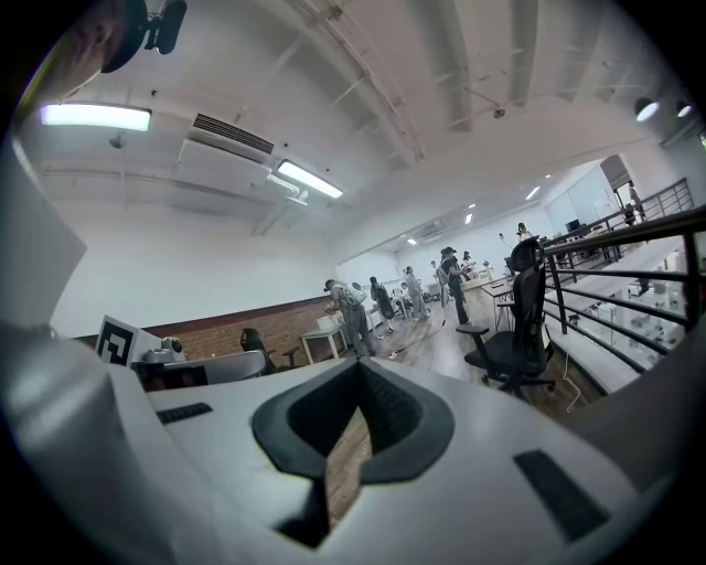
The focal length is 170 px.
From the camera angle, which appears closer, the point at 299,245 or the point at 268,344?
the point at 268,344

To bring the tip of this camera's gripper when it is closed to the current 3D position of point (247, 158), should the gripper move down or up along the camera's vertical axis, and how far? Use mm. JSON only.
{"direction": "up", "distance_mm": 1313}

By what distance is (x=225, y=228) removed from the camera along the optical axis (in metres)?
2.244

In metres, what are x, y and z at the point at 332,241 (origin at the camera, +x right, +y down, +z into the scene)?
(-0.711, -0.935, 4.203)

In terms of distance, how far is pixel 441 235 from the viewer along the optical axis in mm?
5226

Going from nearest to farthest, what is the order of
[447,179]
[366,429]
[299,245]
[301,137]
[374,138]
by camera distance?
[366,429] → [301,137] → [374,138] → [447,179] → [299,245]

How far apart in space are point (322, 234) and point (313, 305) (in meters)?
1.941

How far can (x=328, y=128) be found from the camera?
1848 mm

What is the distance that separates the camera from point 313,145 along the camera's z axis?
2.015 m

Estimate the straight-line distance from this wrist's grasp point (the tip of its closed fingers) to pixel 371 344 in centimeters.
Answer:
298.6

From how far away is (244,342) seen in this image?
1.637 m

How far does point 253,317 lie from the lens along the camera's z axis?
2329 millimetres

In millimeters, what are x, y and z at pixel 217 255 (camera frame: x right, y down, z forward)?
(-2163, -332, 2066)

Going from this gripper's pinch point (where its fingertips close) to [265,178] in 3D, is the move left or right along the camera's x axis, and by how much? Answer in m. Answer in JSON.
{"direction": "left", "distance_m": 1.121}

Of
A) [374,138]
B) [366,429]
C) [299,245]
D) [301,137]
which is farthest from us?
[299,245]

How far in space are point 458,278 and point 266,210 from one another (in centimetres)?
394.0

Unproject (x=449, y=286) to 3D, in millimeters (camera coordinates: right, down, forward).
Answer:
(1761, 180, 3049)

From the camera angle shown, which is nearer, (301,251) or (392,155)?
(392,155)

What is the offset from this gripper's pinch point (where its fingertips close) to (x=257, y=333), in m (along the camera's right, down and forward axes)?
(-1.181, 0.603, 1.588)

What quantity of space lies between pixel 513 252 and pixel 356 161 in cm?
285.4

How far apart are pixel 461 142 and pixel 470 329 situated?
3.664 meters

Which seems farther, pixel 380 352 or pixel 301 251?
pixel 301 251

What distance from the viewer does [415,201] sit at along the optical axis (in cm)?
313.8

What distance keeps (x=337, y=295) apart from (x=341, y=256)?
5.056 ft

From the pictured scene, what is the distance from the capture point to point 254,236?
2.673m

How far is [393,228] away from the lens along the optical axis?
3.421 meters

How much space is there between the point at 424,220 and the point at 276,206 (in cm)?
268.0
